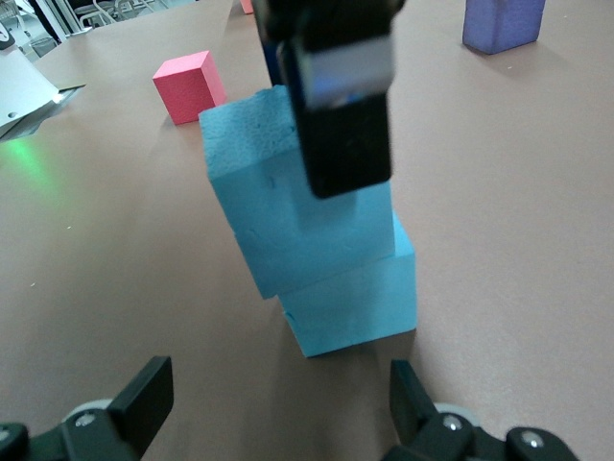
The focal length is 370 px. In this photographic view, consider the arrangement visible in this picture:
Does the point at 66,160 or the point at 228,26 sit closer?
the point at 66,160

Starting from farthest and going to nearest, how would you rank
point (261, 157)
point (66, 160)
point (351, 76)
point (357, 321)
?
1. point (66, 160)
2. point (357, 321)
3. point (261, 157)
4. point (351, 76)

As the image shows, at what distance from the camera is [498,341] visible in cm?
18.3

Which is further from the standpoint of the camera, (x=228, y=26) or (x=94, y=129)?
(x=228, y=26)

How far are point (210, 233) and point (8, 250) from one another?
0.20 m

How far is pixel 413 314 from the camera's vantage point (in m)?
0.19

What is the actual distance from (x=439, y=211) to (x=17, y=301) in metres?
0.32

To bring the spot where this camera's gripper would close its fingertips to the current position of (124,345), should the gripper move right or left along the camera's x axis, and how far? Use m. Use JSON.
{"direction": "left", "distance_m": 0.104}

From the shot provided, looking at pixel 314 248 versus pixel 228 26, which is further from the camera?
pixel 228 26

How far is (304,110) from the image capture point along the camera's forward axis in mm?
91

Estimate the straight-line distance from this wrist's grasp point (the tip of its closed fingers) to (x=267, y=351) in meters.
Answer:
0.04

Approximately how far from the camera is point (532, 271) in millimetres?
207

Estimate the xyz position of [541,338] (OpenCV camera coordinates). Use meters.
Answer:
(0.113, 0.052, 0.179)

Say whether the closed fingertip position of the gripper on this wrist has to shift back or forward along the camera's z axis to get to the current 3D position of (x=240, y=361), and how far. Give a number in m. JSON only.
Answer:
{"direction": "forward", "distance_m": 0.041}

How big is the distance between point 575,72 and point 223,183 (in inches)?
15.60

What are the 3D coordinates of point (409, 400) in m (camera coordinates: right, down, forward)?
(0.032, 0.054, 0.118)

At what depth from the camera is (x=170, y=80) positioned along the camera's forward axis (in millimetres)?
426

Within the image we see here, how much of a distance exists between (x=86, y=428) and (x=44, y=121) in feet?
2.13

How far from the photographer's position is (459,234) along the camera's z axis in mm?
238

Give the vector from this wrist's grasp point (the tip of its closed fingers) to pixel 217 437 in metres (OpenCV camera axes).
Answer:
(-0.033, 0.039, 0.013)

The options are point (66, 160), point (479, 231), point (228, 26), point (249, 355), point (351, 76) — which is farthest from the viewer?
point (228, 26)

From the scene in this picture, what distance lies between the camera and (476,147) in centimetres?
30.2

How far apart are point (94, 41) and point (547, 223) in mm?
1169

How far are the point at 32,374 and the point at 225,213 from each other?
197 mm

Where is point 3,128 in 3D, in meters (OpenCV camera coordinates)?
(-0.490, -0.166, 0.589)

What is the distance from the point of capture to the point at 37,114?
61.9 cm

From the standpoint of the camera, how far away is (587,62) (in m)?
0.37
